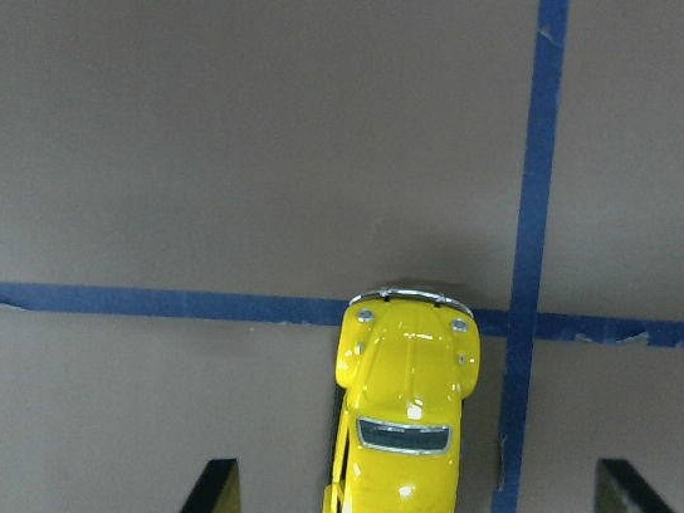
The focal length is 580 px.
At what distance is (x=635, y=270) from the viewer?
20.4 cm

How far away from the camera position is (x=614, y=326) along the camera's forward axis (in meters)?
0.207

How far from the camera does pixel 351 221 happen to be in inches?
8.09

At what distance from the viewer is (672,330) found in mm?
206

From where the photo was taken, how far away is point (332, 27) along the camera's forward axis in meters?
0.197

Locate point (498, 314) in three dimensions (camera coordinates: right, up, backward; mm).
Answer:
(56, -21, -208)

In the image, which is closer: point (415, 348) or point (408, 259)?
point (415, 348)

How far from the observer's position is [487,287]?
0.678 feet

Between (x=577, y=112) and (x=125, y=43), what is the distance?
0.155 meters

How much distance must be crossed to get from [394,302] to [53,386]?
128 millimetres

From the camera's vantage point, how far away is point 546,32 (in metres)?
0.195

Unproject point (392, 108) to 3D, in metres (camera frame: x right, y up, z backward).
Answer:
(0.017, 0.051, -0.200)

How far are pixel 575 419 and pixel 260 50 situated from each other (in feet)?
0.567

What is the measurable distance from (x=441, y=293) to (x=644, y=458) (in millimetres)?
100

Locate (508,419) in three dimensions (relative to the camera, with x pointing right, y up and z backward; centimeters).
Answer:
(6.2, -6.0, -21.3)

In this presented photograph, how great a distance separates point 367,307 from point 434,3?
0.104m

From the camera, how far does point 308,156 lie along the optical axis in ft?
0.665

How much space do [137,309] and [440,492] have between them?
12.1cm

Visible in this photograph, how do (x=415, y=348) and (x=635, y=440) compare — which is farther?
(x=635, y=440)

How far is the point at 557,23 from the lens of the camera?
0.638 ft
